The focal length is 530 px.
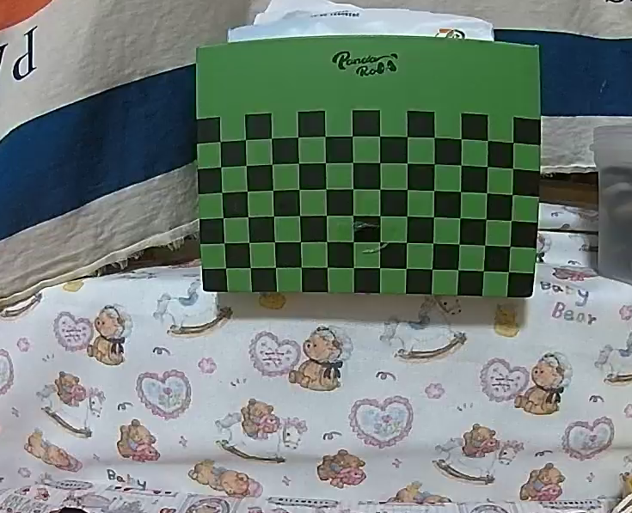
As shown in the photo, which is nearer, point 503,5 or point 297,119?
point 297,119

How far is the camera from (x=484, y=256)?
0.26 m

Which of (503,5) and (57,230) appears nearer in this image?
(57,230)

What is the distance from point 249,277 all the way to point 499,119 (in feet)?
0.49

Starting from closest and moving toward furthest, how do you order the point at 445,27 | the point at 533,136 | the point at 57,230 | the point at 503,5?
the point at 533,136, the point at 445,27, the point at 57,230, the point at 503,5

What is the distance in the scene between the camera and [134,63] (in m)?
0.30

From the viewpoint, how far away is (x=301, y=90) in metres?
0.25

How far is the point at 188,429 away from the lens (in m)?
0.31

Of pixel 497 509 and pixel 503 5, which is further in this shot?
pixel 503 5

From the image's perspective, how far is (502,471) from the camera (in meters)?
0.29

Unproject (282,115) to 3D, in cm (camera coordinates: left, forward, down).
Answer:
(1.6, 25.7, -7.1)

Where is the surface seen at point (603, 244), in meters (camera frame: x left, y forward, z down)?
(-0.195, 0.325, -0.016)

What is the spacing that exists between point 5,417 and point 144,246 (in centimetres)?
16.0

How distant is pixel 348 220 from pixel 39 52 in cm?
21.9

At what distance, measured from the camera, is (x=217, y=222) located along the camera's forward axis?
0.889 ft

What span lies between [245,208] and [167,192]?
9.4cm

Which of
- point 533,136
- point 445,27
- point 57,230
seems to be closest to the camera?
point 533,136

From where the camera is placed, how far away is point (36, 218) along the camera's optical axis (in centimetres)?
29.8

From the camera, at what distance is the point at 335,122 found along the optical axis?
255 millimetres

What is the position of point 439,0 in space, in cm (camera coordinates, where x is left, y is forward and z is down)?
(-8.7, 34.8, -19.1)

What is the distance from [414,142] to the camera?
25.3 centimetres

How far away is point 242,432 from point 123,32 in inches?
10.13

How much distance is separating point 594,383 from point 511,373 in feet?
0.19
